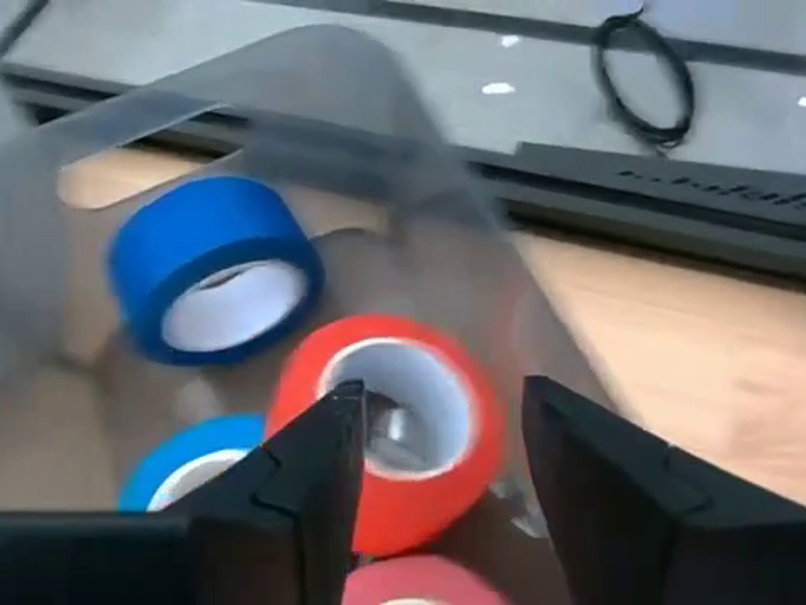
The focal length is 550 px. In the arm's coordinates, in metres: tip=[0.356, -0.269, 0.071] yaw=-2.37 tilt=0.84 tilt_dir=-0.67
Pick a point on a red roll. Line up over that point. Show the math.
Red roll: pixel (413, 422)
Where the gripper would land: (448, 440)
Error right in the picture ≈ -0.010 m
Error up in the picture ≈ 0.007 m
Picture right, in the arm's axes = (cos(yaw), sin(yaw)) = (cos(-2.37), sin(-2.37)) = (-0.717, -0.697)
Picture up, in the arm's axes = (-sin(yaw), cos(yaw)) = (0.697, -0.717)
Move = error right × picture right + error up × picture up = -0.010 × (-0.717, -0.697) + 0.007 × (0.697, -0.717) = (0.012, 0.002) m
New position = tip + move = (0.356, -0.269) + (0.012, 0.002) = (0.368, -0.267) m
Distance to move = √(0.012² + 0.002²) = 0.012 m
Already lined up (within 0.02 m)? 0.012 < 0.02, so yes
